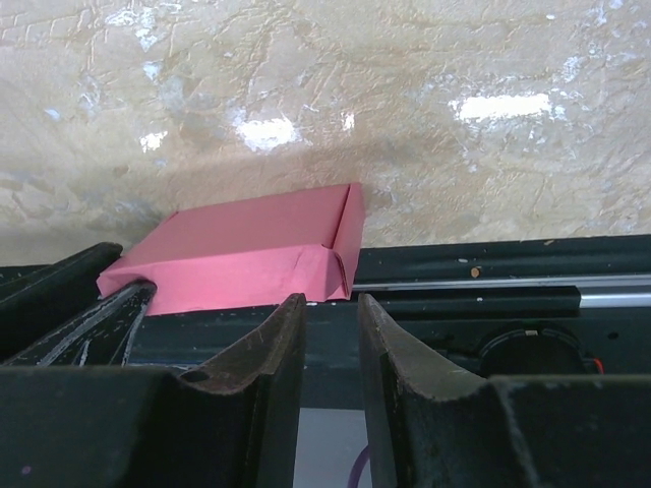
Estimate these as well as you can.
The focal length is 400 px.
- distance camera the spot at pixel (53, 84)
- Its depth is about 9.1 in.
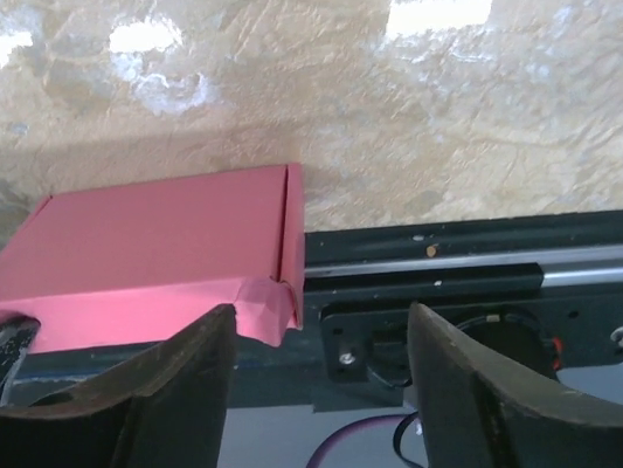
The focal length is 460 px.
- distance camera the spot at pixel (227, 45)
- Its depth is about 7.3 in.
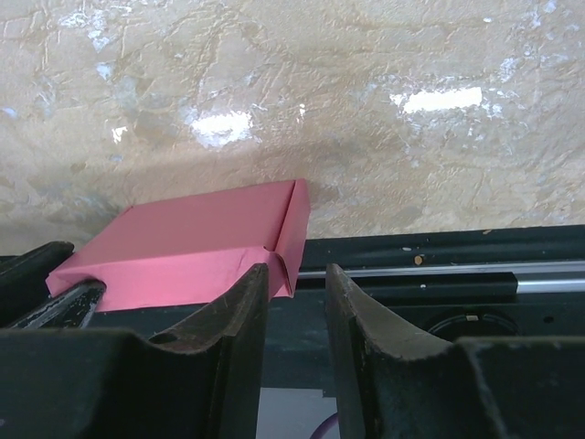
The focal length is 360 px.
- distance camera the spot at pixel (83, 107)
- Its depth is about 8.5 in.
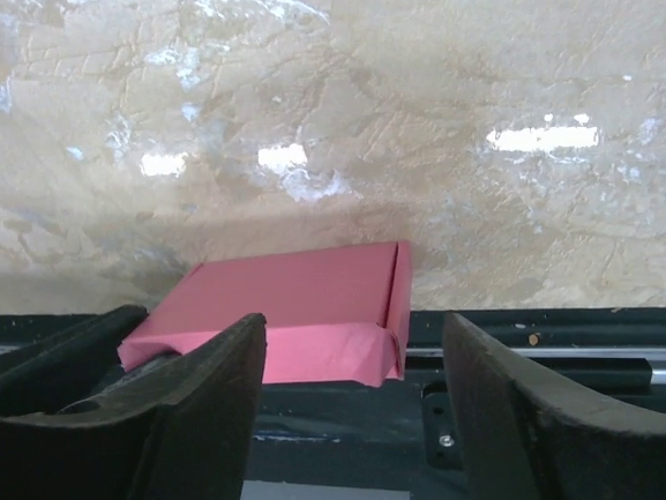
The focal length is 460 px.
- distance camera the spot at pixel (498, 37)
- Its depth is about 7.5 in.
